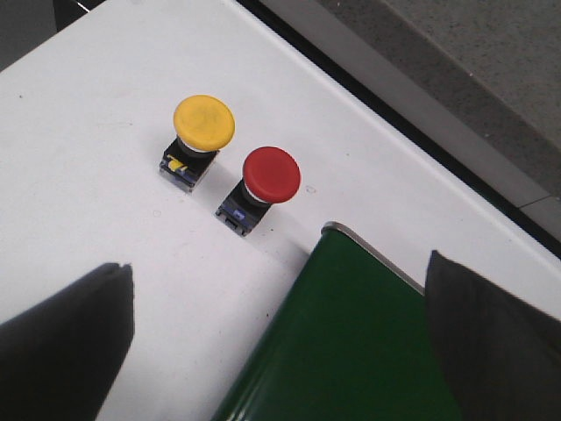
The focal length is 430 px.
Should the gripper move to the right or to the left in order to pull away from the yellow button @ <203, 120>?
right
Would the fingertips overshoot the red button @ <272, 171> if the gripper advanced 0.069 m? Write 1 for yes and 0 for no.
0
Is it true that advancing the gripper 0.4 m would make its fingertips overshoot the yellow button @ <203, 120>? Write 1 for yes and 0 for no.
1
